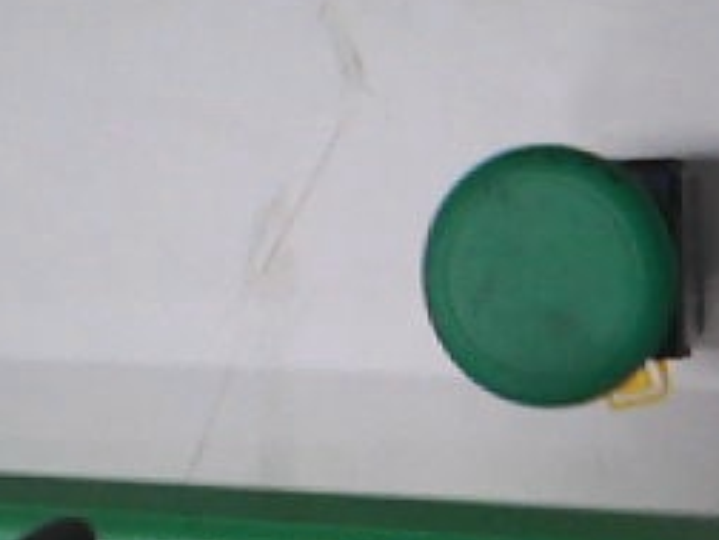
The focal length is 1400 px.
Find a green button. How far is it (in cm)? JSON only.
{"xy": [552, 250], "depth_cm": 20.9}
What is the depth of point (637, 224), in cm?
20.7
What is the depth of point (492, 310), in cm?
21.1
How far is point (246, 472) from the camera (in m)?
0.29
